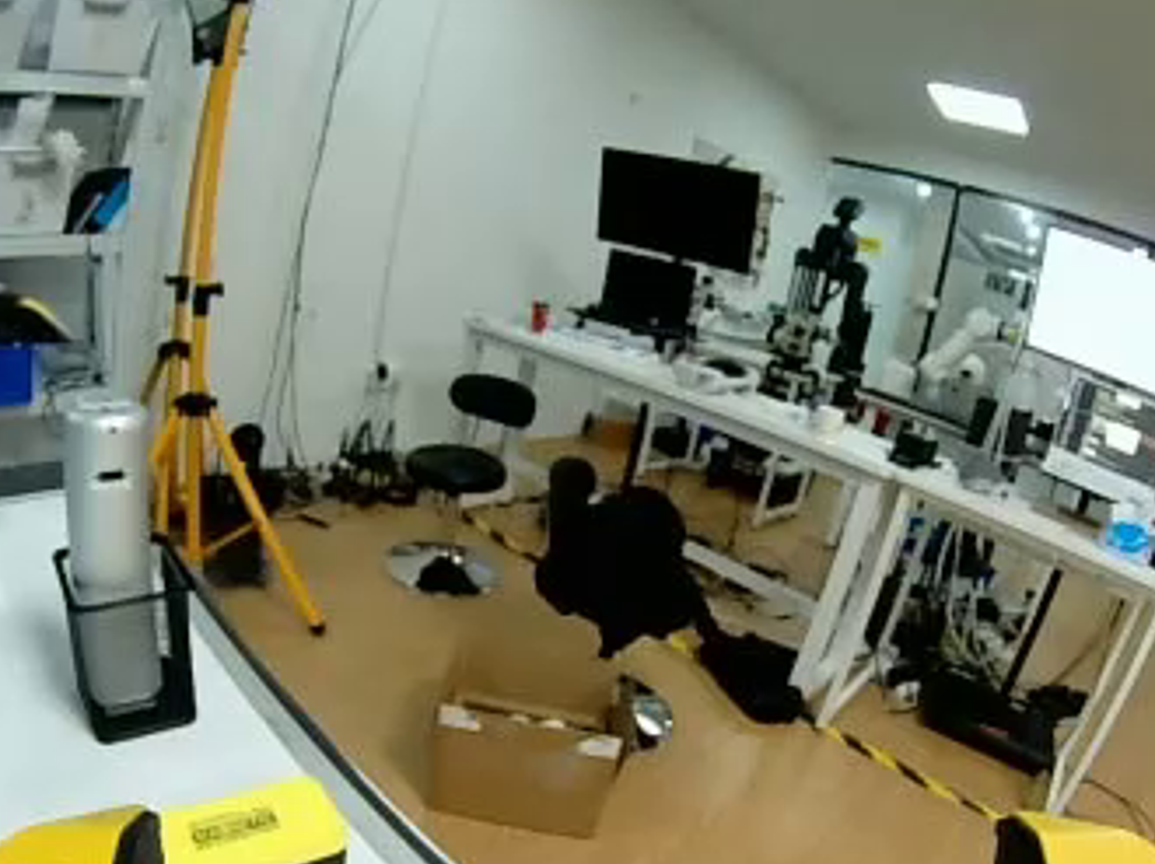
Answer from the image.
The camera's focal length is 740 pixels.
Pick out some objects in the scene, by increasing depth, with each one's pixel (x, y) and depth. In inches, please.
black metal holder: [176, 701]; 15.7 in
cardboard box: [533, 739]; 50.9 in
white desk: [852, 456]; 68.5 in
black stool: [446, 564]; 90.1 in
black monitor: [694, 211]; 92.0 in

